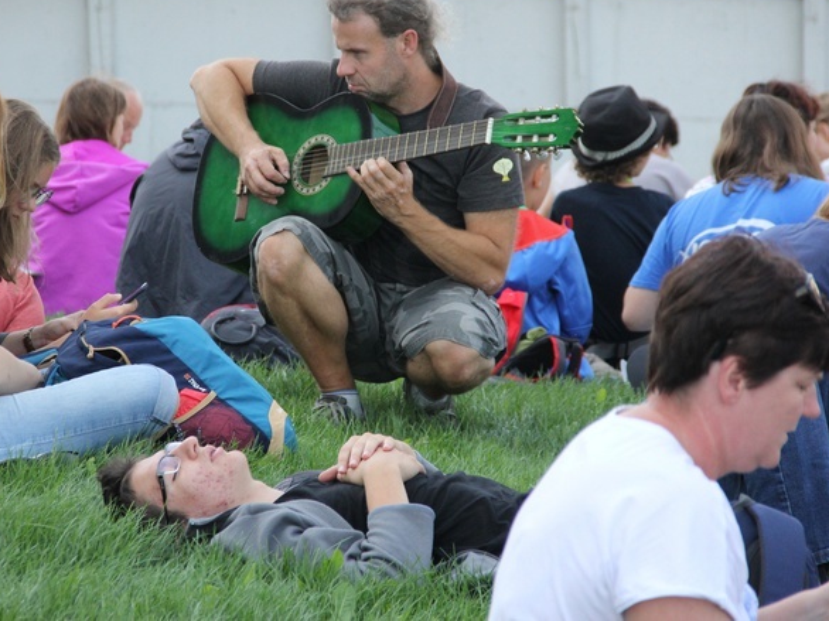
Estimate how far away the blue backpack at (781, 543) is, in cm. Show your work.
Edge pixels: (742, 494), (779, 600)
True size ≈ 22.5 cm
Size in the image = √((779 - 742)² + (600 - 494)²) = 112 px
Focal length ≈ 2970 px
Depth = focal length · true size / size in the image = 2970 · 22.5 / 112 = 596.7 cm
